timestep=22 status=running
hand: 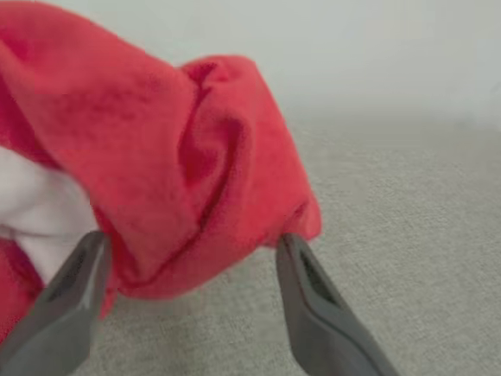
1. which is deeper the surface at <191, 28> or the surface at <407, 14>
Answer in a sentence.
The surface at <407, 14> is the farther one.
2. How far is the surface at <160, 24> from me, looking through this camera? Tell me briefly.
Approximately 33.1 centimeters.
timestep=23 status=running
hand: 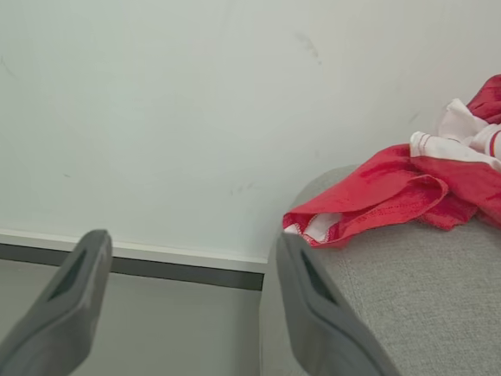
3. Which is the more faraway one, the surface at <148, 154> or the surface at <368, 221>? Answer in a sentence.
It's the surface at <148, 154>.
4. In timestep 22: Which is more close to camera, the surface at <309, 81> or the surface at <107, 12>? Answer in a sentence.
The surface at <107, 12> is the nearer one.
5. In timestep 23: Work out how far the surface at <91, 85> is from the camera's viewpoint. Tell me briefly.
59.6 centimeters from the camera.
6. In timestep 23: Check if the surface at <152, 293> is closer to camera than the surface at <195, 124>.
No.
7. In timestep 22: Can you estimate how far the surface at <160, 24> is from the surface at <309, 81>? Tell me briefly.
Around 17.3 centimeters.
